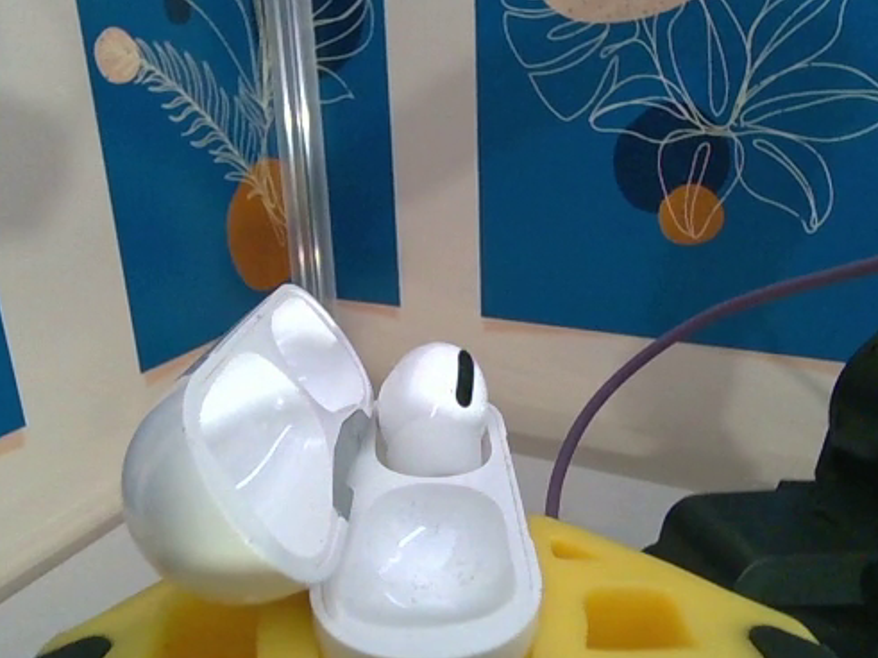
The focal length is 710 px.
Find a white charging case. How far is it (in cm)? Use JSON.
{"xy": [263, 497], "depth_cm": 5.7}
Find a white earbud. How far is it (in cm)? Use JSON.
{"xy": [435, 394], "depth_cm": 8.9}
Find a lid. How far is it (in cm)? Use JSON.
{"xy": [276, 390], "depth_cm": 7.3}
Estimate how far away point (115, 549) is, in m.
0.641
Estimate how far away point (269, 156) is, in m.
0.857
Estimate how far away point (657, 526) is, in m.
0.633
